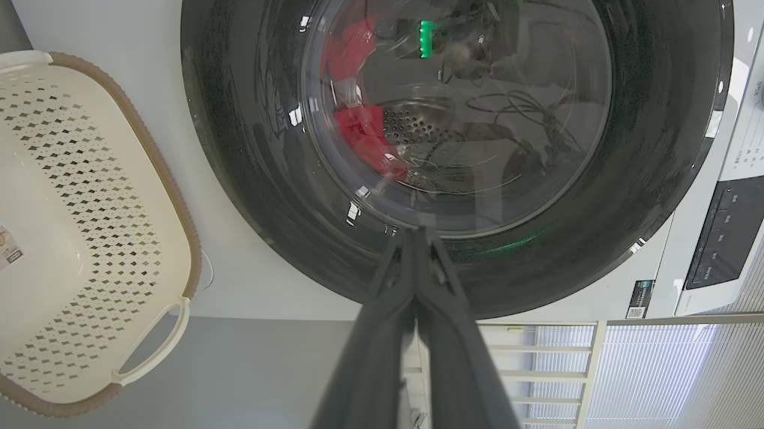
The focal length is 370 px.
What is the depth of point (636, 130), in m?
0.314
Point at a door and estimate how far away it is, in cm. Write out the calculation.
Location: (246, 159)
Edge pixels: (191, 115), (711, 115)
Apparent size = 711 - 191 = 520 px
Actual size ~ 43.8 cm
Distance = focal length * actual size / apparent size = 370 * 43.8 / 520 = 31.2 cm
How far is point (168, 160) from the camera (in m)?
0.400
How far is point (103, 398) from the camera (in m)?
0.303
